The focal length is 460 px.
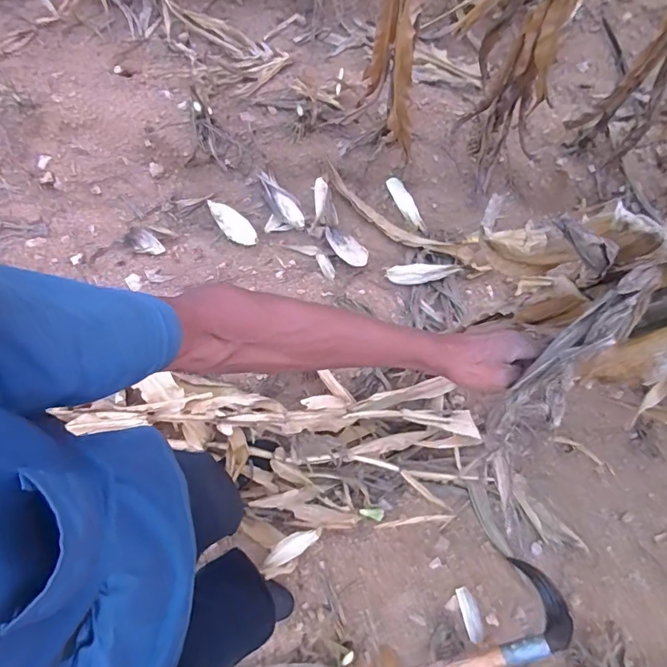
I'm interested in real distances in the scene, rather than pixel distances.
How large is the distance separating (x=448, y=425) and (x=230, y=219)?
0.996 metres

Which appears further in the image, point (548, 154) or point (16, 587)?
point (548, 154)

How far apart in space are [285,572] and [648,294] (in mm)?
1114

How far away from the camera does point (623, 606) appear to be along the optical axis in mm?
1236

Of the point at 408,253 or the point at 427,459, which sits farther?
the point at 408,253

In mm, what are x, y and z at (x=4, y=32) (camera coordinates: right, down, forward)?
(-1344, -1231, 1879)

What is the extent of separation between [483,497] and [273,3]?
196.4 cm

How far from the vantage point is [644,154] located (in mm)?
1539

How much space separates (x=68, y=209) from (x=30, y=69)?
0.584 m

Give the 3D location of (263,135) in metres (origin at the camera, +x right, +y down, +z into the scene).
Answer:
(-0.240, -0.677, 1.573)

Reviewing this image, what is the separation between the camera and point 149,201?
5.396ft

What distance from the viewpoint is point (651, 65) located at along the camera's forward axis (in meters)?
1.221

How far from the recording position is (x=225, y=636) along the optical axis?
2.701 feet

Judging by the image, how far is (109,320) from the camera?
30.5 centimetres

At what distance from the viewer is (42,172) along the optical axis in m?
1.617

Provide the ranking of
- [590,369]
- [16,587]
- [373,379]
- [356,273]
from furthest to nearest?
[356,273] → [373,379] → [590,369] → [16,587]

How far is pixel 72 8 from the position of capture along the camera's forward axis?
1.835 metres

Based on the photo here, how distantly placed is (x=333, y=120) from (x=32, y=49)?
1287 millimetres

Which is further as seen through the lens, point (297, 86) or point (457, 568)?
point (297, 86)

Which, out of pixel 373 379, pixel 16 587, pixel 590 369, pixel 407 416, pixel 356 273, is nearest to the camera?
pixel 16 587

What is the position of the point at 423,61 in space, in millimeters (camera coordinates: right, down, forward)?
(343, -1036, 1749)

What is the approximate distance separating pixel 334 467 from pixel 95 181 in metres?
1.282

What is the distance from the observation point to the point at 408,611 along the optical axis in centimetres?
126.3
